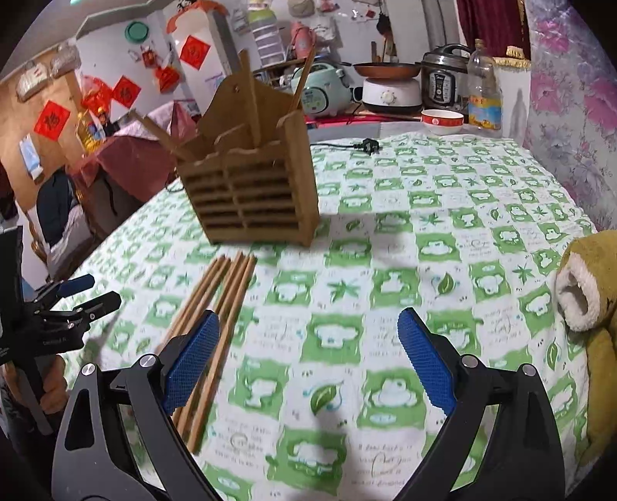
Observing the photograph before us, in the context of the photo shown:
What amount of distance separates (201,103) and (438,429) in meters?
2.927

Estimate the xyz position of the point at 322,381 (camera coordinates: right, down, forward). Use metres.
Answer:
(0.009, 0.093, 0.144)

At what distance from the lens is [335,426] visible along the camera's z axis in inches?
4.61

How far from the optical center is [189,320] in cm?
20.6

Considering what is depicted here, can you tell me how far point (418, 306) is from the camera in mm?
172

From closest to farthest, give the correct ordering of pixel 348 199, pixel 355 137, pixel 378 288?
pixel 378 288
pixel 348 199
pixel 355 137

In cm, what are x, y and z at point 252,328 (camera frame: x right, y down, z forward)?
(-4.8, 7.0, 19.0)

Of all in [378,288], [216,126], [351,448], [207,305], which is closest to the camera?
[351,448]

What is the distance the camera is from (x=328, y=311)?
0.620ft

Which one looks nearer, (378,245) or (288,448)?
(288,448)

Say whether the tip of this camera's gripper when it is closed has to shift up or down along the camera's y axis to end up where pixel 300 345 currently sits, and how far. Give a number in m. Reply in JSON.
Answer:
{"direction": "down", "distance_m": 0.039}

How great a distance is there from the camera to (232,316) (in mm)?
199

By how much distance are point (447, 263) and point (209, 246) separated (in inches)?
11.15

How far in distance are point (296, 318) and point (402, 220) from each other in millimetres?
163

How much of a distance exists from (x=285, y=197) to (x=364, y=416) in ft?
0.657

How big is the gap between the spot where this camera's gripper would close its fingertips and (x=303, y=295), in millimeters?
79

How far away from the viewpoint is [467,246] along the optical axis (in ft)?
0.670

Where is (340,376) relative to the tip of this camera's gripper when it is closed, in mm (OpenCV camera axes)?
(21, 52, 15)

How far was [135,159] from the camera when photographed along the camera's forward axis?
4.014ft

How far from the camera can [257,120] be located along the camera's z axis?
22.9cm

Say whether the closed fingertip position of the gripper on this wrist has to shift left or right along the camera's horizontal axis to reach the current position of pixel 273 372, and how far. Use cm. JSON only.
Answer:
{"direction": "left", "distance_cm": 2.7}

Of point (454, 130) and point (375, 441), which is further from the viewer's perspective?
point (454, 130)

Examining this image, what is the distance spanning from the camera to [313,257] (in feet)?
0.800

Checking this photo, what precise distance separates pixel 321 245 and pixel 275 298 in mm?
79

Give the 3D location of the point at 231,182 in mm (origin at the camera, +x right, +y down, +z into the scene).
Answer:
(-80, -67, 229)

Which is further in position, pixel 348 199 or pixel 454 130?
pixel 454 130

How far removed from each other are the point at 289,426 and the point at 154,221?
45.3 centimetres
